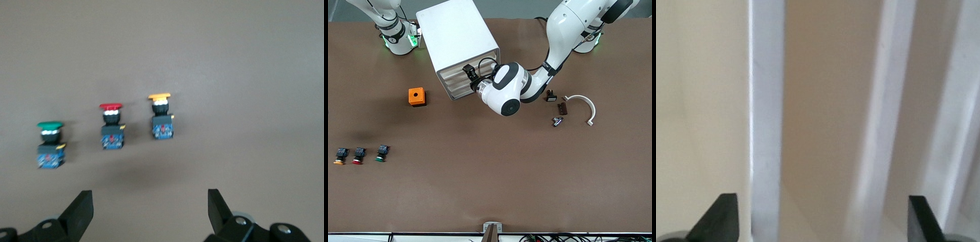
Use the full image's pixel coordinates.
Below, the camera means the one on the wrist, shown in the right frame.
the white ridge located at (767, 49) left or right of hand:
Left.
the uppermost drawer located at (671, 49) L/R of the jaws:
Left.
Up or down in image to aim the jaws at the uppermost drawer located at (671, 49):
Up.
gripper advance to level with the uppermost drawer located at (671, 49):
0.250 metres.
